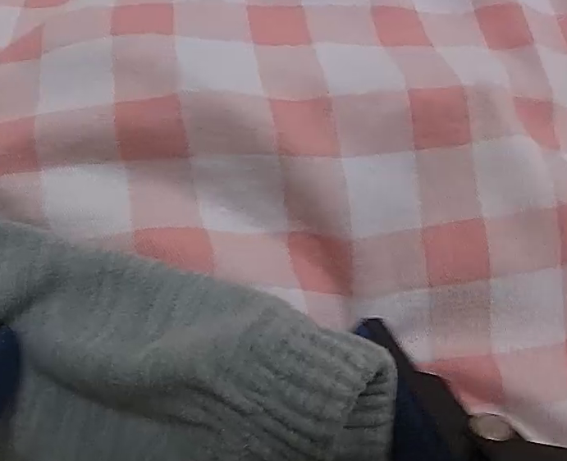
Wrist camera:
[request] Please tell me the depth of the spot at (x=251, y=119) as seen from the camera.
[reply] 11.6 centimetres
[request] i need the depth for the spot at (x=387, y=103)
[reply] 12.3 centimetres
[request] Can you see whether the spot at (x=265, y=339) or the spot at (x=87, y=120) is farther from the camera?
[reply] The spot at (x=87, y=120)
